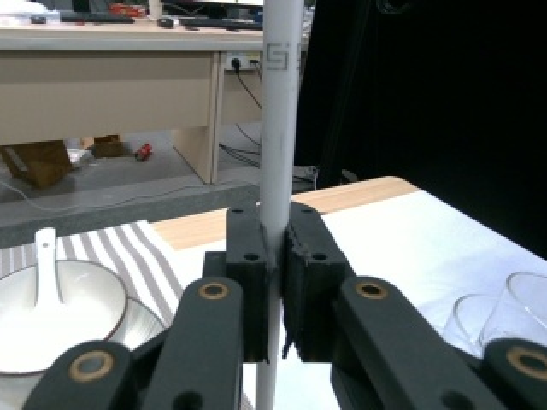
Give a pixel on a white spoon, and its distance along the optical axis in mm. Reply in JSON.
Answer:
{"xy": [45, 263], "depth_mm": 292}

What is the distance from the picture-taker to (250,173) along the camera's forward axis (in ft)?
7.024

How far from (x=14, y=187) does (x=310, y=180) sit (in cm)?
152.3

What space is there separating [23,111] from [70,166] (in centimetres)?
54.6

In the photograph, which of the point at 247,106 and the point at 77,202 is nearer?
the point at 77,202

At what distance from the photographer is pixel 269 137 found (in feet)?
0.276

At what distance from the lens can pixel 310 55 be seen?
5.029 ft

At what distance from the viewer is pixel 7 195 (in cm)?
159.6

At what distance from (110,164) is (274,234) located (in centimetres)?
212.4

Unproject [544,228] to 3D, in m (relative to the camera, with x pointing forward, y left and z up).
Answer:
(1.129, -0.769, -0.066)

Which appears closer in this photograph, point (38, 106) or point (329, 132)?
point (38, 106)

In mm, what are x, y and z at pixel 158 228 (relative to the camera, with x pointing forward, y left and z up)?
(510, 163, -33)

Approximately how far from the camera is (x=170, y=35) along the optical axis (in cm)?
145.1

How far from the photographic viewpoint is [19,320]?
0.895 ft

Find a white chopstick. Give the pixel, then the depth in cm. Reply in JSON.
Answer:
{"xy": [279, 128], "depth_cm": 8.3}

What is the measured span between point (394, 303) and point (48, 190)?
195.9 cm

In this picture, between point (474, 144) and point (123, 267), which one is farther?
point (474, 144)

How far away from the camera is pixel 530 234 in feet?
3.814

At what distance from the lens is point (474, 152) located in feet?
4.140
